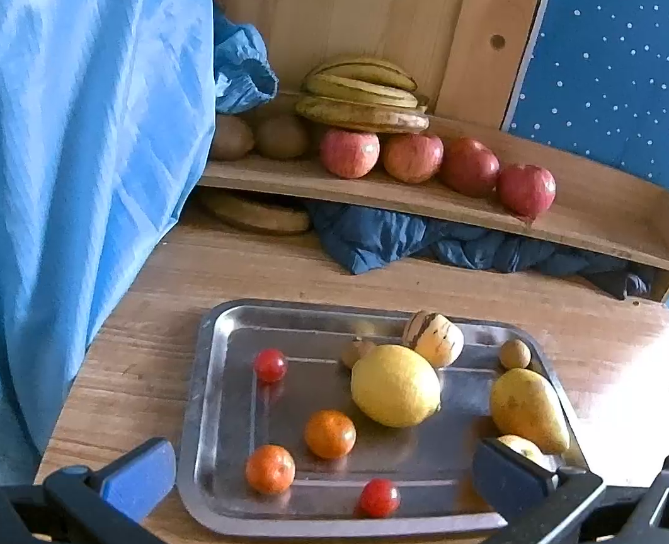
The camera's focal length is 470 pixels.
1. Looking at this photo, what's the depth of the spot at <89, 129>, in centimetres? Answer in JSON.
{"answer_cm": 28.4}
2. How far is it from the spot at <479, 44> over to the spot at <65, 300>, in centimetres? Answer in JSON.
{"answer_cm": 50.2}
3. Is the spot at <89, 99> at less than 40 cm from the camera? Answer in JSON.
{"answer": true}
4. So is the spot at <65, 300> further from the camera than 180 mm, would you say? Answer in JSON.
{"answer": true}
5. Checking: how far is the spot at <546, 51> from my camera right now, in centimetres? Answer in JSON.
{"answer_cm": 48.1}
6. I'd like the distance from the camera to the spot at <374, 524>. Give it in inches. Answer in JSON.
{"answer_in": 10.2}
